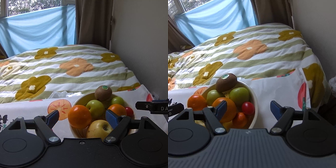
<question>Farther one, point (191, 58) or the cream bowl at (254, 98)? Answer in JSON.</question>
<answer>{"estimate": "point (191, 58)"}</answer>
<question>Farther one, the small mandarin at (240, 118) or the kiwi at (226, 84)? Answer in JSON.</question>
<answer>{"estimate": "kiwi"}</answer>
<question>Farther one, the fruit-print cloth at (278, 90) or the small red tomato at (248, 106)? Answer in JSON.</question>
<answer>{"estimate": "fruit-print cloth"}</answer>
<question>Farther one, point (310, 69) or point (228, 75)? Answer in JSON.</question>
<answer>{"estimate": "point (310, 69)"}</answer>
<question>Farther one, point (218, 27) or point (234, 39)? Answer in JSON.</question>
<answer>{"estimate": "point (218, 27)"}</answer>
